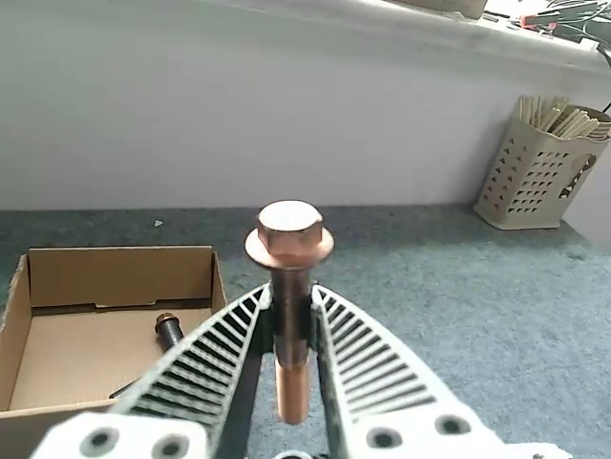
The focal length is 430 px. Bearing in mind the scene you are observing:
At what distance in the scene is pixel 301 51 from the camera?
0.472 metres

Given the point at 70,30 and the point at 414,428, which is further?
the point at 70,30

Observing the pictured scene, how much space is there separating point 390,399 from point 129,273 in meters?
0.340

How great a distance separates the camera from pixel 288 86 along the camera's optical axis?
49.1 cm

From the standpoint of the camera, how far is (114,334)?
0.362m

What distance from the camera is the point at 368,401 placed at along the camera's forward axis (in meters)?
0.085

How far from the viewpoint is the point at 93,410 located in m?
0.259

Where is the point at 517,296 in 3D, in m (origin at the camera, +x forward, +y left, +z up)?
(0.527, -0.259, -0.082)

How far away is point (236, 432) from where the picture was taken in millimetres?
89

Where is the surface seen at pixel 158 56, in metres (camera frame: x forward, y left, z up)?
(0.428, 0.145, 0.170)

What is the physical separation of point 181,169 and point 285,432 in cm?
31.6

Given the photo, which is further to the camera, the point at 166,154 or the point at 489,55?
the point at 489,55

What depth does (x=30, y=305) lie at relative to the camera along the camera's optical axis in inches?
13.97

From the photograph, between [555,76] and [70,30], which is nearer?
[70,30]

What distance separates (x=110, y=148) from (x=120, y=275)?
0.162 m

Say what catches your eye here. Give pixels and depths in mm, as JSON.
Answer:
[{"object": "bolt", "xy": [290, 287], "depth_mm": 115}, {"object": "perforated basket", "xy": [544, 162], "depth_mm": 611}]

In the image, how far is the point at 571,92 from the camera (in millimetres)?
643

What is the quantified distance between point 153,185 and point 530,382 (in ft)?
1.475
